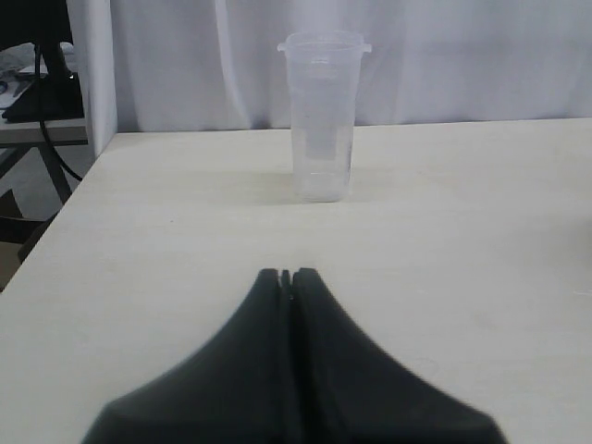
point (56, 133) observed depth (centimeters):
73
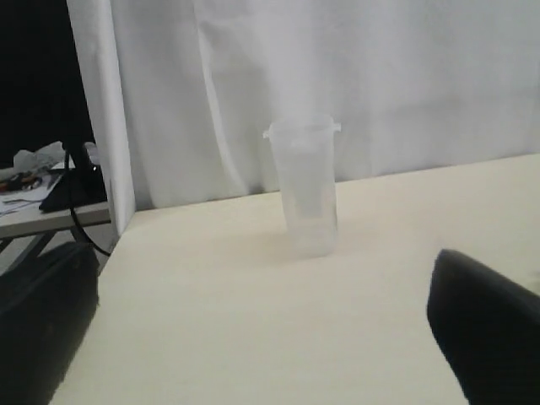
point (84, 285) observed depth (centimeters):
11
